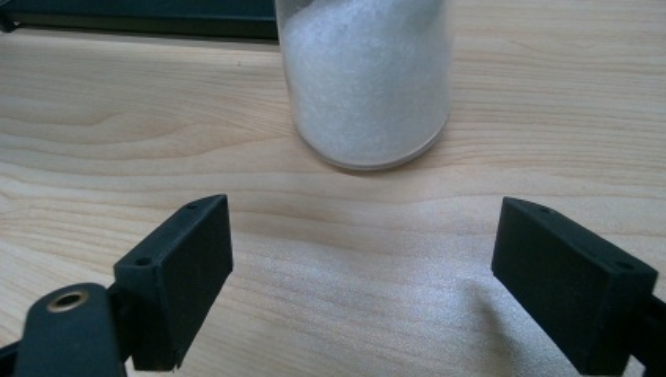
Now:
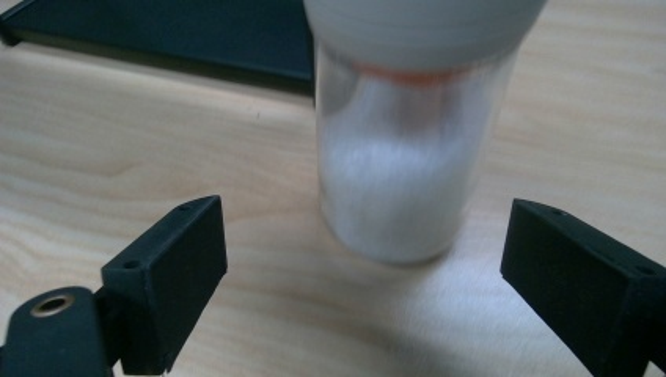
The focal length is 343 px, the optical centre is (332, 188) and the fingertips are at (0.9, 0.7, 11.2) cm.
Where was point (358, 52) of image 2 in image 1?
out of view
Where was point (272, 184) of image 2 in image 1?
[250, 118]
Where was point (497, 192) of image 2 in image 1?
[482, 105]
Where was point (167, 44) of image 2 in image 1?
[152, 10]
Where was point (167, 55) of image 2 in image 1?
[152, 20]
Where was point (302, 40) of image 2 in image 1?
out of view
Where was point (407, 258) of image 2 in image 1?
[387, 161]
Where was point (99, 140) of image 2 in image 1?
[82, 97]
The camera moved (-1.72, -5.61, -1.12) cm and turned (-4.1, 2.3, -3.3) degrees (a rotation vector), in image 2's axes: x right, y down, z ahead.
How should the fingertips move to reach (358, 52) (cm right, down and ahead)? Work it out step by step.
Same point in image 1: out of view, so can't triangulate
Estimated depth ≈ 10.3 cm
Right of the camera = (x − centre x) × depth ÷ focal length = (358 − 332) × 10.3 ÷ 343 = 0.8 cm
Down from the camera = (y − centre y) × depth ÷ focal length = (52 − 188) × 10.3 ÷ 343 = -4.1 cm
From the fingertips = (right, down, depth) − fingertips = (0.8, -4.1, 10.3) − (0.9, 0.7, 11.2) = (-0.1, -4.8, -0.9) cm
Between the fingers? no
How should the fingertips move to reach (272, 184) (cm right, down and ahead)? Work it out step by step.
Same point in image 1: (250, 118)
Lens distortion: small
Corrected for the turn = (250, 118) rotated by (4.1, -2.3, 3.3) degrees = (239, 86)
Parallax in y = 86 − 184 = -98 px
Pixels from centre = 86 − 188 = -102 px
Depth = (focal length × move down − pixels from centre × move ahead) ÷ parallax = (343 × (-5.61) − (-102) × (-1.12)) ÷ (-98) = (-1924.23 − 114.24) ÷ (-98) = -2038.47 ÷ (-98) = 20.8 cm
Right of the camera = (x − centre x) × depth ÷ focal length = (272 − 332) × 20.8 ÷ 343 = -3.6 cm
Down from the camera = (y − centre y) × depth ÷ focal length = (184 − 188) × 20.8 ÷ 343 = -0.2 cm
From the fingertips = (right, down, depth) − fingertips = (-3.6, -0.2, 20.8) − (0.9, 0.7, 11.2) = (-4.5, -0.9, 9.6) cm
Between the fingers? no
